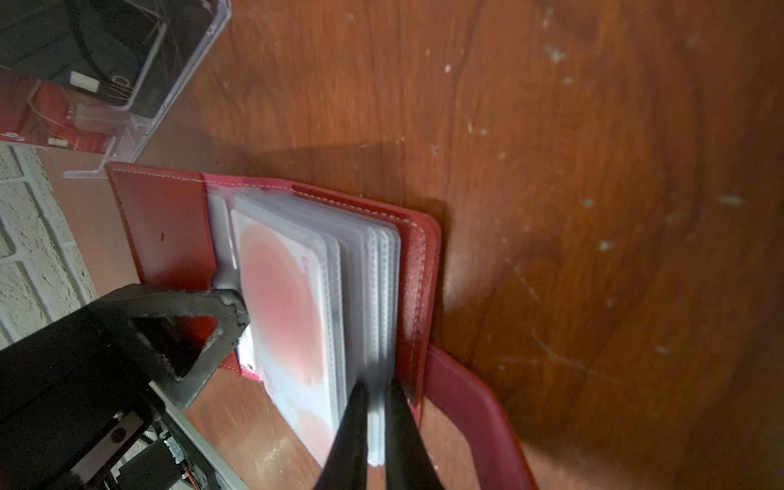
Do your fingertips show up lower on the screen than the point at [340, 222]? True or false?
true
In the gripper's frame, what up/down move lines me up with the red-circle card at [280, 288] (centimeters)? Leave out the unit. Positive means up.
3.2
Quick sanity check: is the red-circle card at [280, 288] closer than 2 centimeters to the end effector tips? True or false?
false
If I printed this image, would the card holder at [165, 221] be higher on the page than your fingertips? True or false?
true
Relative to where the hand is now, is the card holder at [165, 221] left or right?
left
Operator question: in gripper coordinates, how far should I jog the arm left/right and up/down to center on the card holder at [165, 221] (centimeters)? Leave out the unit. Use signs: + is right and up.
-9.6, 3.7
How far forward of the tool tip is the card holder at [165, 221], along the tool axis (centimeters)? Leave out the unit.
5.7
